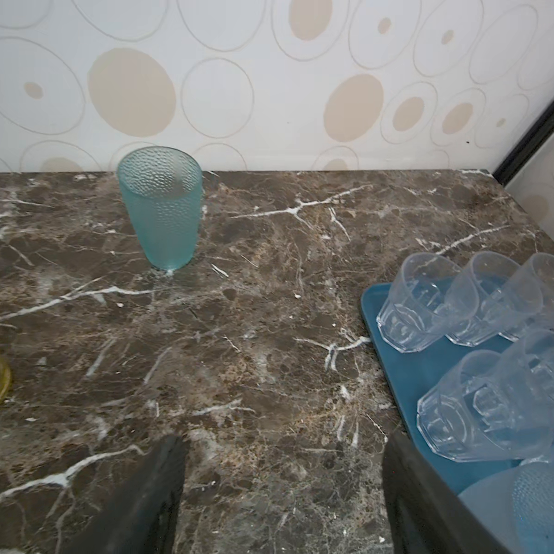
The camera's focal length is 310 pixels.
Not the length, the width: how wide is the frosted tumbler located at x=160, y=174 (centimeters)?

7.4

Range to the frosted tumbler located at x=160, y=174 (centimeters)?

34.0

